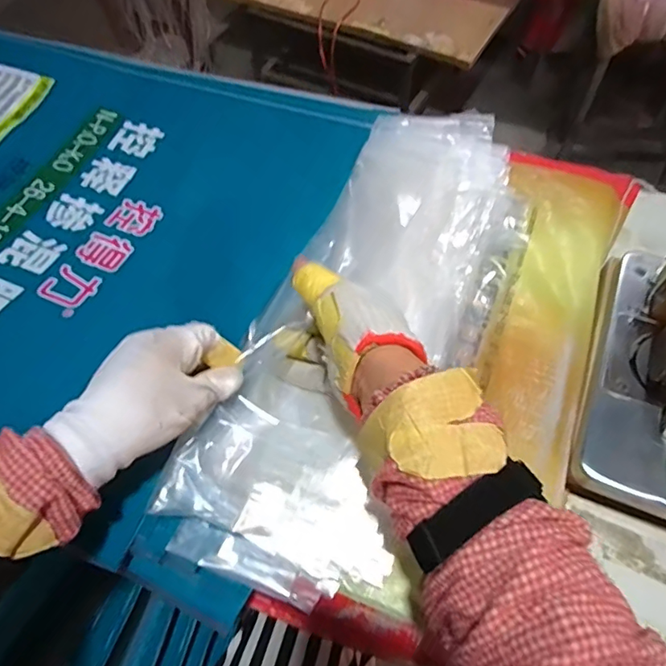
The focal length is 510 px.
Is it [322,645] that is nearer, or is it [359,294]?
[359,294]

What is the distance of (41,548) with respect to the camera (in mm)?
290

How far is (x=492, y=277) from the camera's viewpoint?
47.9cm

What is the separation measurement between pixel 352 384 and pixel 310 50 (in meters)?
1.860

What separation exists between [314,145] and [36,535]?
1.385 ft

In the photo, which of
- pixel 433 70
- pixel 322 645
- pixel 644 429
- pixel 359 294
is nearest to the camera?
pixel 359 294

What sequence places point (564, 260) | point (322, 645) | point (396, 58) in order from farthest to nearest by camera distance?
point (396, 58), point (564, 260), point (322, 645)

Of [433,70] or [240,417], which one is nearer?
[240,417]

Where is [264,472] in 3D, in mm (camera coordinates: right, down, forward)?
(-49, 101, 369)

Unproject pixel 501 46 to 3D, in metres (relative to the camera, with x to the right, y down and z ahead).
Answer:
(0.610, -1.032, 1.827)

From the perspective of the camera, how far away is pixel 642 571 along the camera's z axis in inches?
14.49

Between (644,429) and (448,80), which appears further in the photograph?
(448,80)

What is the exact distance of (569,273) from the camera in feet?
1.600

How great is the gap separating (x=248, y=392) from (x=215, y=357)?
4.2 cm

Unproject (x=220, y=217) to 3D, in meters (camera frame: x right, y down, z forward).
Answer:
(-0.114, -0.118, 0.528)

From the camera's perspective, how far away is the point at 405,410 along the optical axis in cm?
27.9

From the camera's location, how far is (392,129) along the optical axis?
1.759 feet

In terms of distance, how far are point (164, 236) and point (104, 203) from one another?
8.2cm

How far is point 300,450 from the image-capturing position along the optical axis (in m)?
0.383

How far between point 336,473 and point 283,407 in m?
0.067

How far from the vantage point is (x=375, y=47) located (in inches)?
61.64

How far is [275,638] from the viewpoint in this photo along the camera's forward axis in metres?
0.446

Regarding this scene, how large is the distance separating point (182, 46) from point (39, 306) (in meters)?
1.785
